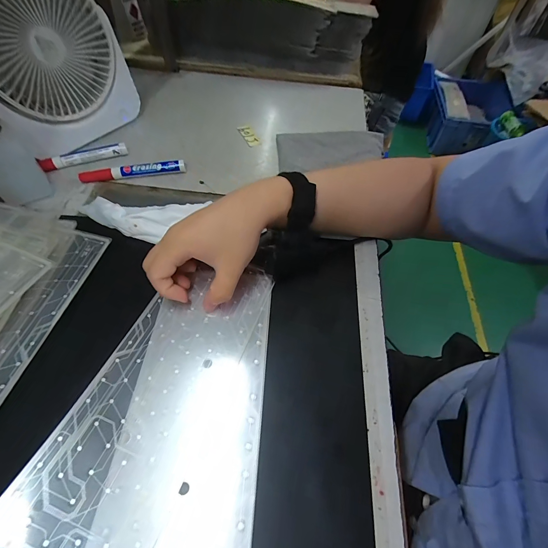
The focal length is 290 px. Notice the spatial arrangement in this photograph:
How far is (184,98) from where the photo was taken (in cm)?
53.4

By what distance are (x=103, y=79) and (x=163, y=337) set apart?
1.309 ft

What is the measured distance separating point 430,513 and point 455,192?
14.65 inches

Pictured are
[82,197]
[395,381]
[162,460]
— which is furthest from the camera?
[395,381]

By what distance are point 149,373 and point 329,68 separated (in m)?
0.69

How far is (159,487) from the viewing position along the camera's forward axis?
219 millimetres

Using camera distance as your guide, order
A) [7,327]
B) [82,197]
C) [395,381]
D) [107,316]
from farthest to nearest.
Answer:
[395,381]
[82,197]
[107,316]
[7,327]

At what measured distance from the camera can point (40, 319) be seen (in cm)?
27.2

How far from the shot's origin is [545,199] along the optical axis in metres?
0.22

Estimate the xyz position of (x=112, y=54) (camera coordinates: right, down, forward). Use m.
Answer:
(-0.233, -0.316, 0.419)

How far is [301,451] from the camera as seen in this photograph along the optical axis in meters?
0.24

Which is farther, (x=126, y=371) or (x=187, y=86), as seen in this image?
(x=187, y=86)

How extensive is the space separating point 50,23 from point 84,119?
10.8cm

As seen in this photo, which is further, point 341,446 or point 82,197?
point 82,197

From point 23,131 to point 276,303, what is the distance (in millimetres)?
398

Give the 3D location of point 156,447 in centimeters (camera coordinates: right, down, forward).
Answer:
(-9.4, 13.9, 23.3)

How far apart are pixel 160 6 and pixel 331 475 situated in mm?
716

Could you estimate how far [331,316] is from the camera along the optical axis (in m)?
0.31

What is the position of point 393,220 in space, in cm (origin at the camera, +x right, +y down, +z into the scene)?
(13.8, -6.1, 33.7)

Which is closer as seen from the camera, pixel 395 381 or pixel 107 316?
pixel 107 316

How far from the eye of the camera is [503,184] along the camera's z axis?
25.4 cm

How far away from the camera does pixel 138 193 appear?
406 millimetres

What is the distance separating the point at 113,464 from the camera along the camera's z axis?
0.23m
